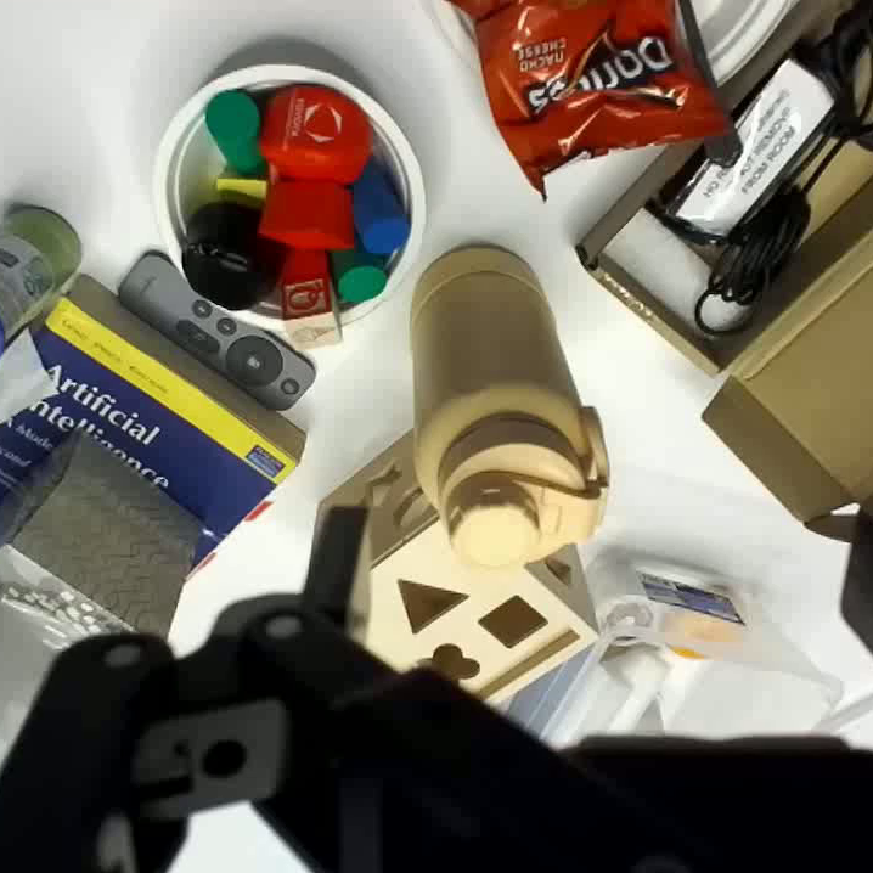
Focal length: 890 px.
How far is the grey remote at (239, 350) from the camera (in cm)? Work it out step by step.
Real size: about 13.7 cm
Endpoints: (131, 271), (301, 395)
Apparent size = sqrt((301 - 131)^2 + (395 - 271)^2) = 210 px
Distance from the camera = focal length * real size / apparent size = 890 * 13.7 / 210 = 58.1 cm
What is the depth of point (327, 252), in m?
0.524
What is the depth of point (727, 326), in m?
0.610
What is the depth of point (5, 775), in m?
0.089
